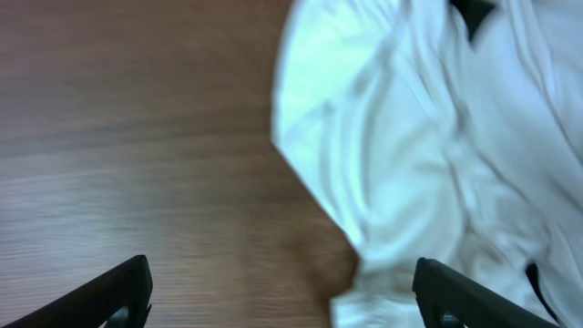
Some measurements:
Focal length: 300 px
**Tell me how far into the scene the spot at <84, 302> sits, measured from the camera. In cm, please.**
6.4 cm

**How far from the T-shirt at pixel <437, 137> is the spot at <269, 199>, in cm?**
9.7 cm

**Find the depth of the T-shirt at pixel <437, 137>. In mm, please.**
157 mm

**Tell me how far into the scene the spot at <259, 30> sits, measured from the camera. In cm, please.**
18.3 cm

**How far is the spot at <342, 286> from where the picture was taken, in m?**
0.154 m

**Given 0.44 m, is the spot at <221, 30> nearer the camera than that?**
yes

